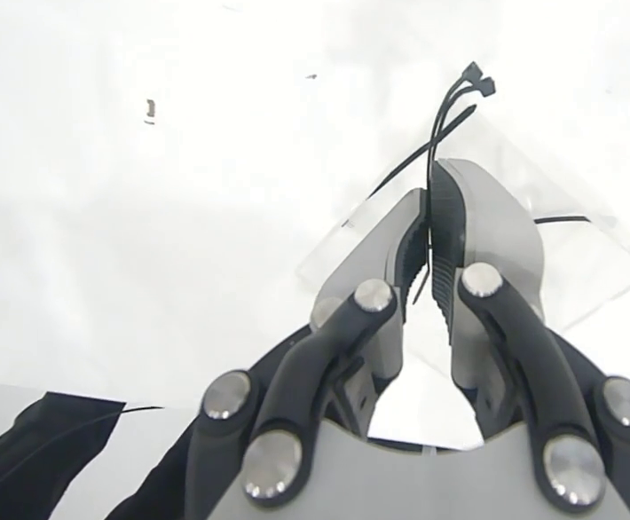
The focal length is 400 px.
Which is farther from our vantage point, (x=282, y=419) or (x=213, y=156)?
(x=213, y=156)

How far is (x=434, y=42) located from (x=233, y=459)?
0.14 metres

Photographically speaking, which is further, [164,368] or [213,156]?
[164,368]

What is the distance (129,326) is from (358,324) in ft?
0.77

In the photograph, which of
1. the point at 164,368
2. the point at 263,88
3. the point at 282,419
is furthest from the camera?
the point at 164,368

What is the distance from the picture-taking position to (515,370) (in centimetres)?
6.9

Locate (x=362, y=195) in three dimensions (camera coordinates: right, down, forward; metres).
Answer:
(0.022, -0.030, 0.180)

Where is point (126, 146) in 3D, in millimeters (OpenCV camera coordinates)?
(-84, -55, 209)

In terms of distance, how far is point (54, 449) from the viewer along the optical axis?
34.11 inches

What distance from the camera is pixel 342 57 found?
147 mm

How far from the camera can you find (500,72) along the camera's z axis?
0.13 m

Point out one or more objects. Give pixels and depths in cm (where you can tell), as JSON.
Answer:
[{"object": "white table", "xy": [92, 14], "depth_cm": 17.4}, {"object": "clear square plate", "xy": [603, 271]}]

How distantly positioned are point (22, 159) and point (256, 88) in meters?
0.13

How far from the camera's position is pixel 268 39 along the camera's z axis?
15.4 cm

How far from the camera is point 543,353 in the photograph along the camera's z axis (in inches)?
2.66

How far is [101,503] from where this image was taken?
7.289 feet

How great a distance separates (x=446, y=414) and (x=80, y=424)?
0.81m

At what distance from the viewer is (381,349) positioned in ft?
0.29
